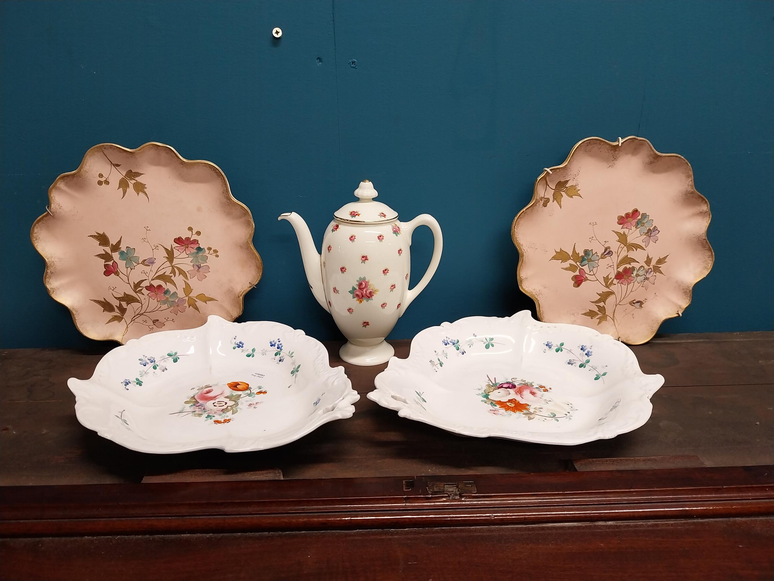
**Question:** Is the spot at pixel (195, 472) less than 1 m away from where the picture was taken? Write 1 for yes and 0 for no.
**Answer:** 1

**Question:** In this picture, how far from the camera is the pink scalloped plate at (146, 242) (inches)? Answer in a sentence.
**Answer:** The pink scalloped plate at (146, 242) is at a depth of 31.8 in.

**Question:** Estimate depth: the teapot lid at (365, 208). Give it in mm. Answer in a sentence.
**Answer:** From the lens, the teapot lid at (365, 208) is about 749 mm away.

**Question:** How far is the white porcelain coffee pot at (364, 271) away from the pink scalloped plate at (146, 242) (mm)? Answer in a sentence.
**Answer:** The distance separating the white porcelain coffee pot at (364, 271) and the pink scalloped plate at (146, 242) is roughly 242 mm.

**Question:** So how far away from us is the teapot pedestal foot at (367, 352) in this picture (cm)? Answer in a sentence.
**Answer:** In camera coordinates, the teapot pedestal foot at (367, 352) has a depth of 79.6 cm.

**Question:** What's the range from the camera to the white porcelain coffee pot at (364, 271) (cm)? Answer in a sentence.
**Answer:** Seen from the camera, the white porcelain coffee pot at (364, 271) lies at a depth of 74.4 cm.

